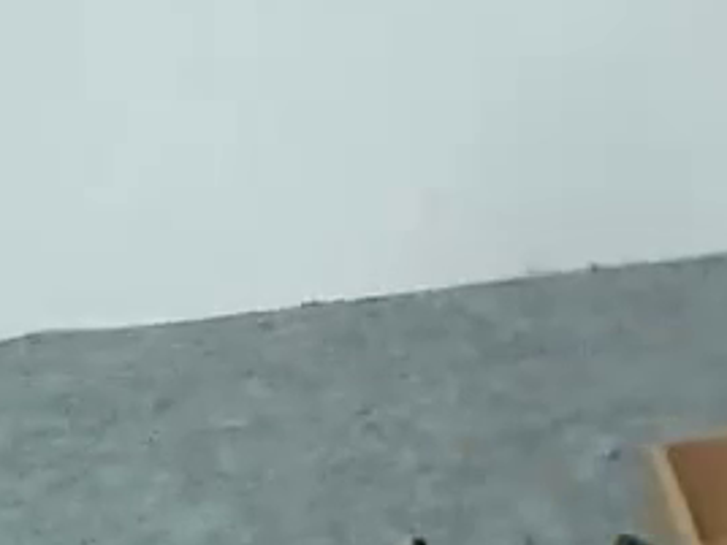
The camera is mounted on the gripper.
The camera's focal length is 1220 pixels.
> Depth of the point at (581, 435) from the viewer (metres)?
Somewhere near 0.438 m.
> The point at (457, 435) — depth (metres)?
Depth: 0.442 m.
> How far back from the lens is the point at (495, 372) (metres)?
0.468 m, roughly.
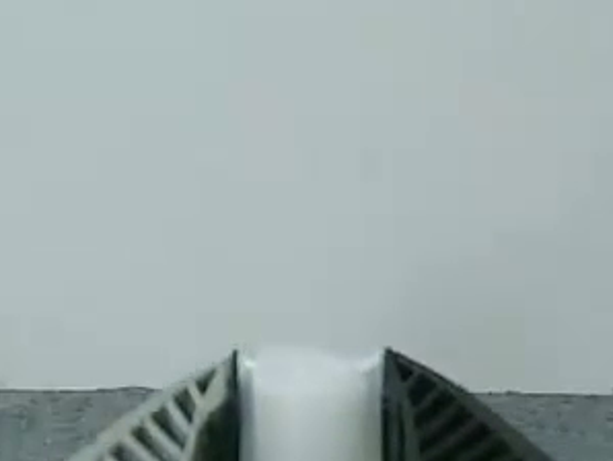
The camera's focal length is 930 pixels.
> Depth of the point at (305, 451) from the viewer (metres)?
Somewhere near 0.122 m.
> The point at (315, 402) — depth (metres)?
Depth: 0.121 m.
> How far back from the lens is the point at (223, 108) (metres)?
0.525 m, roughly.
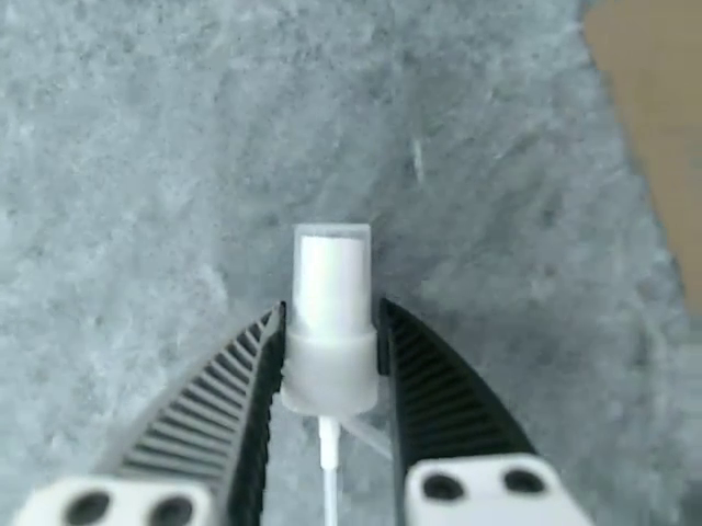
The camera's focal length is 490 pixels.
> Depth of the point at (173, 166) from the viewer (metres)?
Somewhere near 0.143 m.
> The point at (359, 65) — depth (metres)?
Depth: 0.135 m.
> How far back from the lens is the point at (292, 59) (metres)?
0.136 m, roughly.
